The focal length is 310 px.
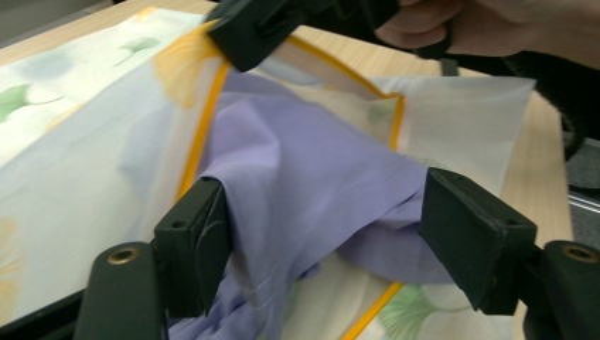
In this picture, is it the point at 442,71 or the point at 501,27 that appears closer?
the point at 501,27

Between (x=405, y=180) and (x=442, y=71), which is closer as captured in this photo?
(x=405, y=180)

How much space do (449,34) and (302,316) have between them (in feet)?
0.673

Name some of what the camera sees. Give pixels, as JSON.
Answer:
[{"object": "purple cloth", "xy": [312, 176]}]

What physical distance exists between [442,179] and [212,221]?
0.068 metres

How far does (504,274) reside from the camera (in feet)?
0.232

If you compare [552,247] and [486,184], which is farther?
[486,184]

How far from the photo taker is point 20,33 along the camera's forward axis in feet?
3.850

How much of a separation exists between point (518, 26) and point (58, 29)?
50.2cm

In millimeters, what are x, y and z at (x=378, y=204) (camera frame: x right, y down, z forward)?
(44, 19, 173)

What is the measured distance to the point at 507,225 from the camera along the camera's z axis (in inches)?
2.69

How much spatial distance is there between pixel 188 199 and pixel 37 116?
0.978 feet

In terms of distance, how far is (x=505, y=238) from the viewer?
68 mm

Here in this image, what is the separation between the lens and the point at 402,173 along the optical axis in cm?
18.1

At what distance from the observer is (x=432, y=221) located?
96mm

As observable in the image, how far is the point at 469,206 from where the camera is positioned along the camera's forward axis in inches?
3.13

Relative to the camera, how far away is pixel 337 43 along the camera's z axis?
1.282 ft

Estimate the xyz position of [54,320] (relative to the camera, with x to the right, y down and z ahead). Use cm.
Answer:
(-4.6, 2.8, 5.7)
